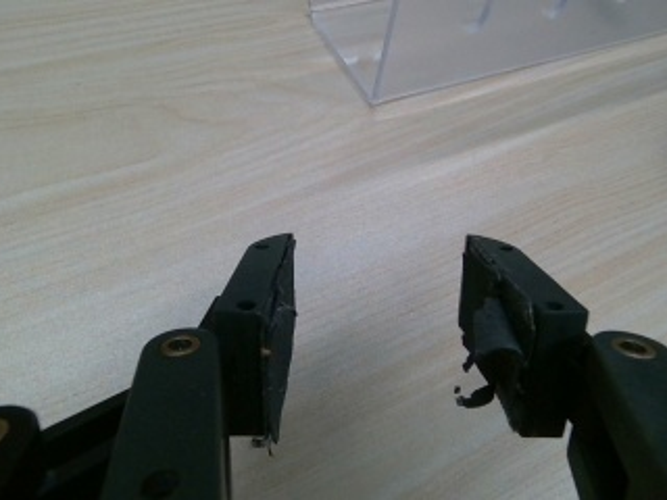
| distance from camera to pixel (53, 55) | 0.180 m. |
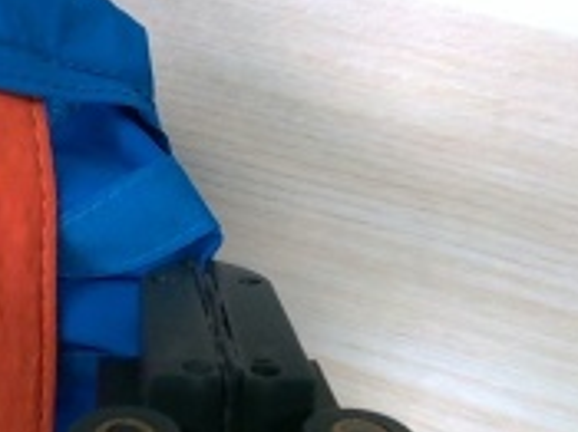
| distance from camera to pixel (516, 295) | 0.173 m. |
